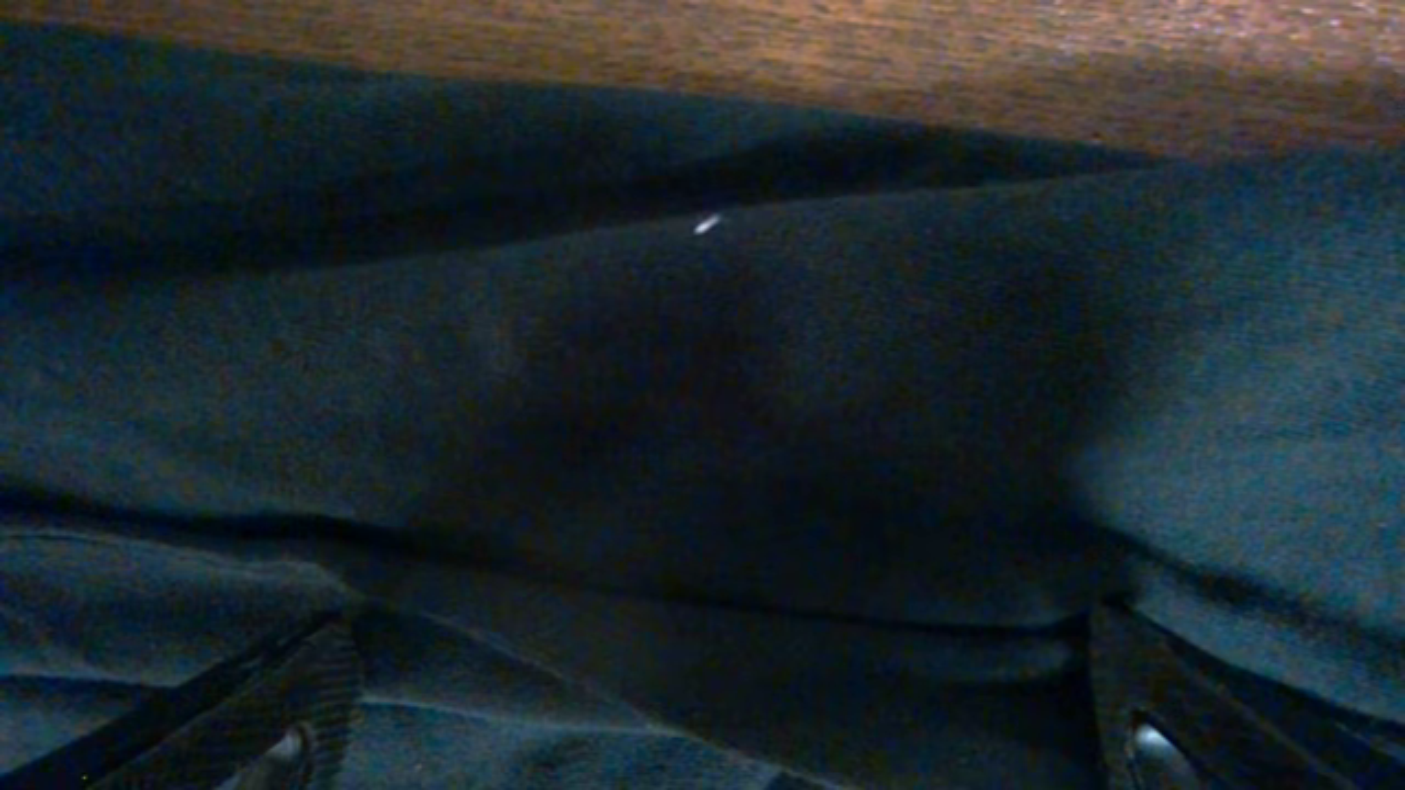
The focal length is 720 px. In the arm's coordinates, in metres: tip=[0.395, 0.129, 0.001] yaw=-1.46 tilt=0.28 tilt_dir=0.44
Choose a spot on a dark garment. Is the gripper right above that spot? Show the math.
Dark garment: at (725, 396)
Going straight down, the gripper lands at: (700, 624)
Offset right in the picture ≈ 0.004 m
Offset up in the picture ≈ 0.034 m
Picture right, in the arm's axes = (cos(yaw), sin(yaw)) = (cos(-1.46), sin(-1.46)) = (0.111, -0.994)
Picture up, in the arm's axes = (-sin(yaw), cos(yaw)) = (0.994, 0.111)
Move = offset right × picture right + offset up × picture up = 0.004 × (0.111, -0.994) + 0.034 × (0.994, 0.111) = (0.034, 0.000) m
Goal = tip + move = (0.395, 0.129) + (0.034, 0.000) = (0.429, 0.129) m
Distance to move = √(0.034² + 0.000²) = 0.034 m
Lined up (within 0.02 m)? 0.034 ≥ 0.02, so no
